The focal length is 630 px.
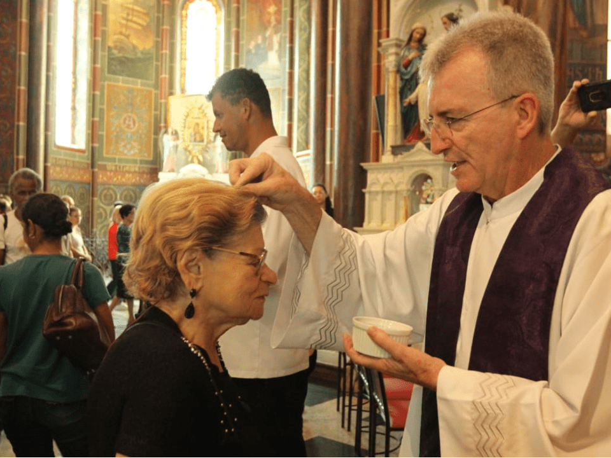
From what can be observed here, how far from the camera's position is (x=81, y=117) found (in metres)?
16.1

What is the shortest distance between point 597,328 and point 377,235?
2.95 ft

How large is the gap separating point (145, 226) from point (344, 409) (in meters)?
3.53

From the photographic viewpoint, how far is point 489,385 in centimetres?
141

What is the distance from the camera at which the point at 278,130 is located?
15814 mm

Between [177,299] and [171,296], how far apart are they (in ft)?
0.06

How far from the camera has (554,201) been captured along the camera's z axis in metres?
1.60

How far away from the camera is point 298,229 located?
2.05m

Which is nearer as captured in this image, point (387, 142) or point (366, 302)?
point (366, 302)

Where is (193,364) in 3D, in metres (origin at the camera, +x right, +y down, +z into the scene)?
(-0.25, 0.31, 1.43)

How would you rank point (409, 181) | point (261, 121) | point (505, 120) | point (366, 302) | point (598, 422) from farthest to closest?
point (409, 181) > point (261, 121) > point (366, 302) > point (505, 120) > point (598, 422)

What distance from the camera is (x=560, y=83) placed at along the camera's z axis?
6.15m

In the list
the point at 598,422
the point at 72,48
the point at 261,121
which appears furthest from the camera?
the point at 72,48

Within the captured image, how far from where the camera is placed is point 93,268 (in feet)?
9.38

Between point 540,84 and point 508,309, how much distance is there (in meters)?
0.56

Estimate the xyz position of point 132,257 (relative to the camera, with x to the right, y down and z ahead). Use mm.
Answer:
(-464, 78, 1678)

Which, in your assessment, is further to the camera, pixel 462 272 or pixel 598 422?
pixel 462 272

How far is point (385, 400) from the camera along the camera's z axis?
2.87 meters

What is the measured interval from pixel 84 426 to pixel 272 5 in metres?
15.9

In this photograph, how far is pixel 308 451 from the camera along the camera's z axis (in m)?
4.22

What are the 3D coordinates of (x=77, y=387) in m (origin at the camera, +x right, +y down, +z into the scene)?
(-0.96, 0.67, 2.65)

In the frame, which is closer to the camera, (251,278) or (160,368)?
(160,368)

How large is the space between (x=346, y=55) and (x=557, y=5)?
10.9 ft
